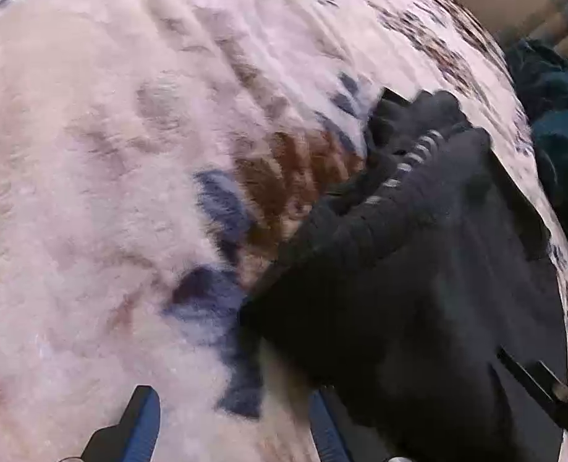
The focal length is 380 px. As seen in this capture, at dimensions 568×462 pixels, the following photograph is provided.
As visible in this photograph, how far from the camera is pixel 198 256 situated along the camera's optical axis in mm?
152

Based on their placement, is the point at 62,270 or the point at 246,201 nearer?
the point at 62,270

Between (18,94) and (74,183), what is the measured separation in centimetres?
5.6

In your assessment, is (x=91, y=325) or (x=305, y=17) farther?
(x=305, y=17)

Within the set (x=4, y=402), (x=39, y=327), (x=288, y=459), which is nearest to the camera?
(x=4, y=402)

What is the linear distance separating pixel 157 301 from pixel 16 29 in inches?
6.60

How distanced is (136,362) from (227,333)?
1.49 inches

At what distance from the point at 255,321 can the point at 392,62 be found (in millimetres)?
368

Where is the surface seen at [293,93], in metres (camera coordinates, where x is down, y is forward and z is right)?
(-0.093, 0.245, 0.009)

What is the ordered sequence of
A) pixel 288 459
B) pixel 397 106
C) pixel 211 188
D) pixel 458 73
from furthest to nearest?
pixel 458 73, pixel 397 106, pixel 211 188, pixel 288 459

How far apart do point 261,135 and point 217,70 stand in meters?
0.052

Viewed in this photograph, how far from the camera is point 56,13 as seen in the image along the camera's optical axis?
0.539 ft

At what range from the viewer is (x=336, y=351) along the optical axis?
5.45 inches

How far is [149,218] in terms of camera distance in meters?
0.146

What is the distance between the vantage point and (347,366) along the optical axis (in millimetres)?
139

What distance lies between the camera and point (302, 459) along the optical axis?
0.435 feet

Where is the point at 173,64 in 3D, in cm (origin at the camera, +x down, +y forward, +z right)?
(-9.7, 19.4, -5.9)

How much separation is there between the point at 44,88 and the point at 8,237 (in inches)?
3.05

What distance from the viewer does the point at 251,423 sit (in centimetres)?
12.9

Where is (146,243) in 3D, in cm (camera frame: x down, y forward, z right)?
(0.4, 14.1, -5.3)

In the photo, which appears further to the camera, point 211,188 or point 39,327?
point 211,188

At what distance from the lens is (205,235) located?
0.158m

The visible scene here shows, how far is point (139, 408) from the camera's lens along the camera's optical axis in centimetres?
9.2
